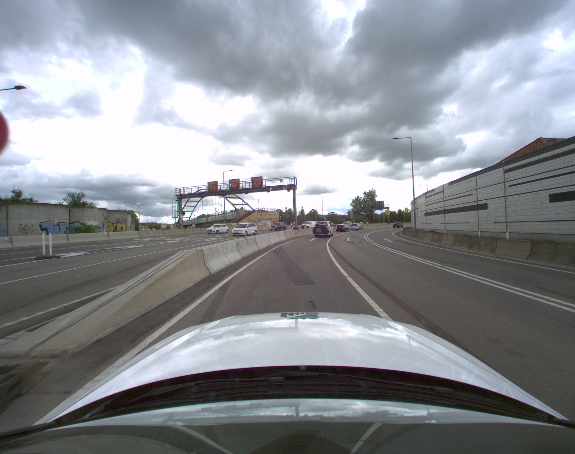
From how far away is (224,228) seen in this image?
3717 cm

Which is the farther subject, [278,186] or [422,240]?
[278,186]

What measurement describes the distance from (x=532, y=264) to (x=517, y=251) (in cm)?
223

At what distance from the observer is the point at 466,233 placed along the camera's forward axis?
17.0 metres

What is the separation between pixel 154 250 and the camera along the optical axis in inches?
604

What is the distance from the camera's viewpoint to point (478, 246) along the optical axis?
43.1ft

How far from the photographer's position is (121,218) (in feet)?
109

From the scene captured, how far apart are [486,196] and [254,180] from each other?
2550 cm

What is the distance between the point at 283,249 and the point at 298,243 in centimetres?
465

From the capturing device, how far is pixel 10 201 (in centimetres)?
2428

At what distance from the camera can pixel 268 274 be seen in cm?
733

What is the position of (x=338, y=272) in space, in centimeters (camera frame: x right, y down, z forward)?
(165, 142, 744)

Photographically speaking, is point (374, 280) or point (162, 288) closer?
point (162, 288)

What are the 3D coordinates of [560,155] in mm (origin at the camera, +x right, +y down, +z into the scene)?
(11889, -3064, 9664)

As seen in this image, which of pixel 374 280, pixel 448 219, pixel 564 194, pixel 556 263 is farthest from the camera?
pixel 448 219

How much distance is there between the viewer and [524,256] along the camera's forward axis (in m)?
9.96

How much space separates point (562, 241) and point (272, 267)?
11.0 meters

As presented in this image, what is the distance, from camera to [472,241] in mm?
13797

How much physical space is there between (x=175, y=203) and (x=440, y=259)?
35186 millimetres

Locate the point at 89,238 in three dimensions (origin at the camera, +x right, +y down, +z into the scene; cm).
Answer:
(-1872, 102, 2296)

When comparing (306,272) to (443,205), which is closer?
(306,272)

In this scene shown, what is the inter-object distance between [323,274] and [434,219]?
68.5 feet

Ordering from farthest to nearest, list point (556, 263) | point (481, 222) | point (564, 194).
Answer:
point (481, 222), point (564, 194), point (556, 263)
